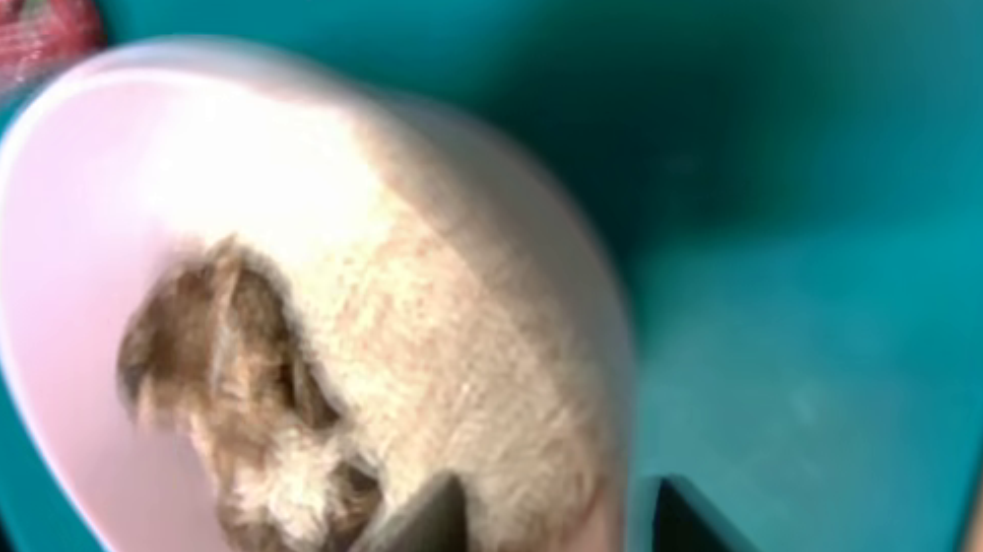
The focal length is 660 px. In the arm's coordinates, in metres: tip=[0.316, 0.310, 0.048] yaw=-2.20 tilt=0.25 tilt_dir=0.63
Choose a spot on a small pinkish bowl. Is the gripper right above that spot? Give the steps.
Small pinkish bowl: at (78, 240)
Going straight down, the gripper lands at: (582, 435)
Offset right in the image ≈ -0.094 m
Offset up in the image ≈ 0.029 m
Image right, in the arm's axes = (cos(yaw), sin(yaw)) = (cos(-2.20), sin(-2.20)) = (-0.589, -0.808)
Image up, in the arm's axes = (-sin(yaw), cos(yaw)) = (0.808, -0.589)
Move = offset right × image right + offset up × image up = -0.094 × (-0.589, -0.808) + 0.029 × (0.808, -0.589) = (0.079, 0.059) m
Target = tip + move = (0.316, 0.310) + (0.079, 0.059) = (0.395, 0.369) m
Distance to move = √(0.079² + 0.059²) = 0.099 m
Lined up (within 0.02 m)? 0.099 ≥ 0.02, so no
